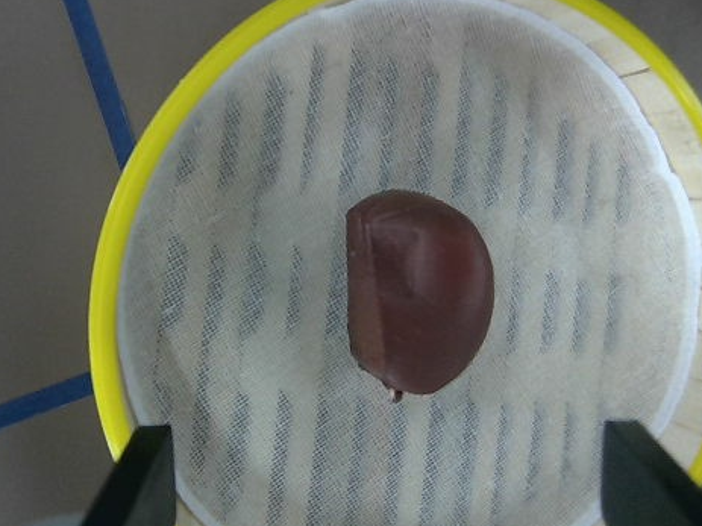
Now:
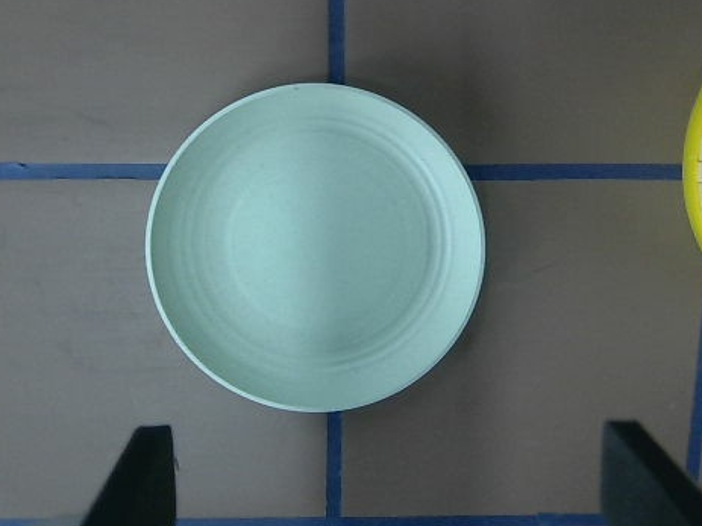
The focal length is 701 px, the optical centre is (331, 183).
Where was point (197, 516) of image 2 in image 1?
out of view
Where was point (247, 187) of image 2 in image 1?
out of view
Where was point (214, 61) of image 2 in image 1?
out of view
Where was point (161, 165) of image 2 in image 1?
out of view
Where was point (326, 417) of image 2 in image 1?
out of view
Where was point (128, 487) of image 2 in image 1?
on the gripper
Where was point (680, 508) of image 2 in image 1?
on the gripper
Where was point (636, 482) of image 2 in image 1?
on the gripper
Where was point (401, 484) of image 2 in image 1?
out of view
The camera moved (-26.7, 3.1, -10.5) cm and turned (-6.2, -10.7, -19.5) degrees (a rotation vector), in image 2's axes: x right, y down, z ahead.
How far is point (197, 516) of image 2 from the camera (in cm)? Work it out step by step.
In image 1: out of view, so can't triangulate
Depth by eye ≈ 47.2 cm
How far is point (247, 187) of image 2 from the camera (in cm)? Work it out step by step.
In image 1: out of view, so can't triangulate
Depth by eye ≈ 43.3 cm
